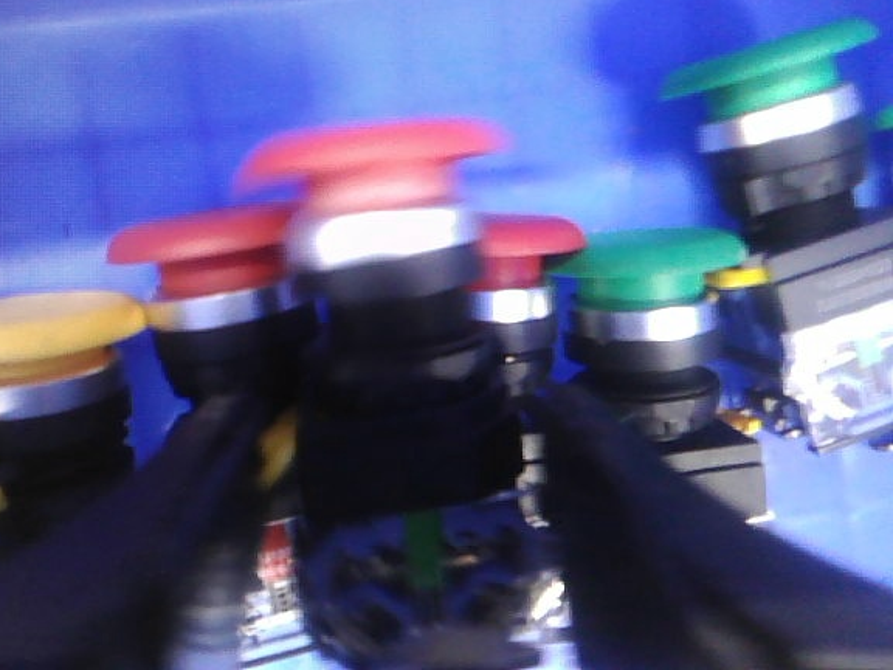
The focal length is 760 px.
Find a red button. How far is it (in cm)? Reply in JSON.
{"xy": [227, 250], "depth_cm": 12.0}
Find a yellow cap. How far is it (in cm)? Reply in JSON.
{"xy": [33, 335], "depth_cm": 11.7}
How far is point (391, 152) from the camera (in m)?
0.102
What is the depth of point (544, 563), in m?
0.106
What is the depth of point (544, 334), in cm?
13.6
